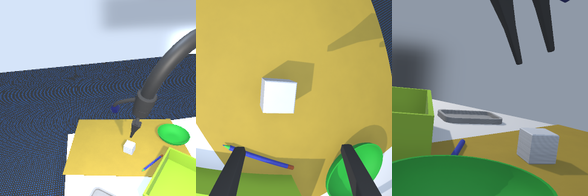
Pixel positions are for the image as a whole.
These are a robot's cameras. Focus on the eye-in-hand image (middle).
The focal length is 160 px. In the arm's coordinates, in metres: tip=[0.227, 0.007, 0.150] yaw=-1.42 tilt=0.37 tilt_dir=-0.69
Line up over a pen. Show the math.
Pen: at (263, 158)
Going straight down, the gripper lands at: (270, 110)
Offset right in the image ≈ -0.012 m
Offset up in the image ≈ -0.092 m
Image right, in the arm's axes = (cos(yaw), sin(yaw)) = (cos(-1.42), sin(-1.42)) = (0.150, -0.989)
Image up, in the arm's axes = (-sin(yaw), cos(yaw)) = (0.989, 0.150)
Move = offset right × image right + offset up × image up = -0.012 × (0.150, -0.989) + (-0.092) × (0.989, 0.150) = (-0.093, -0.002) m
New position = tip + move = (0.227, 0.007) + (-0.093, -0.002) = (0.134, 0.005) m
Length of the move = √((-0.093)² + (-0.002)²) = 0.093 m
Lined up to begin with (within 0.02 m)? 0.093 ≥ 0.02, so no
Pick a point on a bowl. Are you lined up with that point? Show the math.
Bowl: at (339, 173)
Going straight down, the gripper lands at: (270, 110)
Offset right in the image ≈ 0.145 m
Offset up in the image ≈ -0.173 m
Image right, in the arm's axes = (cos(yaw), sin(yaw)) = (cos(-1.42), sin(-1.42)) = (0.150, -0.989)
Image up, in the arm's axes = (-sin(yaw), cos(yaw)) = (0.989, 0.150)
Move = offset right × image right + offset up × image up = 0.145 × (0.150, -0.989) + (-0.173) × (0.989, 0.150) = (-0.149, -0.169) m
New position = tip + move = (0.227, 0.007) + (-0.149, -0.169) = (0.078, -0.162) m
Length of the move = √((-0.149)² + (-0.169)²) = 0.225 m
Lined up (within 0.02 m)? 0.225 ≥ 0.02, so no
